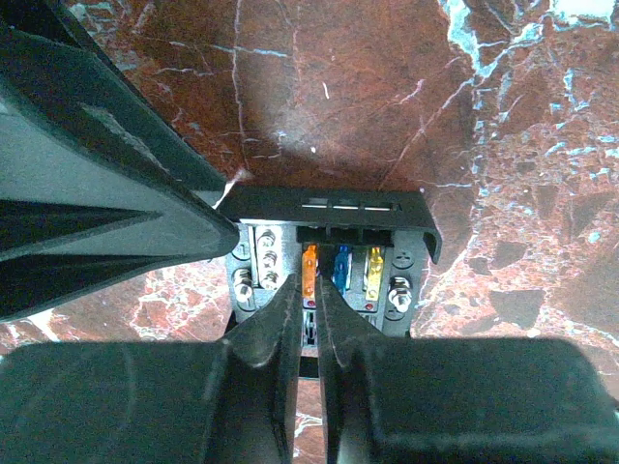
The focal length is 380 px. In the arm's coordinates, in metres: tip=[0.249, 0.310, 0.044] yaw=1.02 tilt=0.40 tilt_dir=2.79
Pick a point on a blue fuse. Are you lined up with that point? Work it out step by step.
Blue fuse: at (342, 273)
Where the gripper would land: (297, 281)
Offset right in the picture ≈ 0.017 m
Offset up in the picture ≈ 0.002 m
Picture right, in the arm's axes = (cos(yaw), sin(yaw)) = (cos(1.02), sin(1.02)) = (0.523, 0.852)
Picture up, in the arm's axes = (-sin(yaw), cos(yaw)) = (-0.852, 0.523)
Move = offset right × picture right + offset up × picture up = 0.017 × (0.523, 0.852) + 0.002 × (-0.852, 0.523) = (0.007, 0.016) m
New position = tip + move = (0.249, 0.310) + (0.007, 0.016) = (0.256, 0.326) m
Length of the move = √(0.007² + 0.016²) = 0.017 m
Lined up (within 0.02 m)? 0.017 < 0.02, so yes
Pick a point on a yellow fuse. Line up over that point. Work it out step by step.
Yellow fuse: at (374, 266)
Where the gripper would land: (297, 281)
Offset right in the picture ≈ 0.029 m
Offset up in the picture ≈ 0.006 m
Picture right, in the arm's axes = (cos(yaw), sin(yaw)) = (cos(1.02), sin(1.02)) = (0.523, 0.852)
Picture up, in the arm's axes = (-sin(yaw), cos(yaw)) = (-0.852, 0.523)
Move = offset right × picture right + offset up × picture up = 0.029 × (0.523, 0.852) + 0.006 × (-0.852, 0.523) = (0.010, 0.028) m
New position = tip + move = (0.249, 0.310) + (0.010, 0.028) = (0.259, 0.338) m
Length of the move = √(0.010² + 0.028²) = 0.030 m
Already lined up (within 0.02 m)? 0.030 ≥ 0.02, so no
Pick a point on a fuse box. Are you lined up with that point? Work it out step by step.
Fuse box: at (366, 241)
Where the gripper would land: (297, 281)
Offset right in the picture ≈ 0.025 m
Offset up in the picture ≈ 0.017 m
Picture right, in the arm's axes = (cos(yaw), sin(yaw)) = (cos(1.02), sin(1.02)) = (0.523, 0.852)
Picture up, in the arm's axes = (-sin(yaw), cos(yaw)) = (-0.852, 0.523)
Move = offset right × picture right + offset up × picture up = 0.025 × (0.523, 0.852) + 0.017 × (-0.852, 0.523) = (-0.001, 0.030) m
New position = tip + move = (0.249, 0.310) + (-0.001, 0.030) = (0.248, 0.340) m
Length of the move = √((-0.001)² + 0.030²) = 0.030 m
Lined up (within 0.02 m)? 0.030 ≥ 0.02, so no
